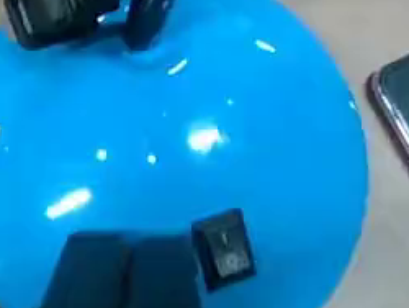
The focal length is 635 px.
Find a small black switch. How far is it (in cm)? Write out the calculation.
Location: (223, 248)
Edge pixels: (215, 215), (233, 282)
Size in pixels = √((233 − 215)² + (282 − 215)²) = 69 px
Physical size ≈ 1.9 cm
Distance from the camera = focal length × physical size / size in pixels = 635 × 1.9 / 69 = 17.5 cm
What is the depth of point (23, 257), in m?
0.191
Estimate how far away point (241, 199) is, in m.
0.208
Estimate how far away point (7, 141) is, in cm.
20.0
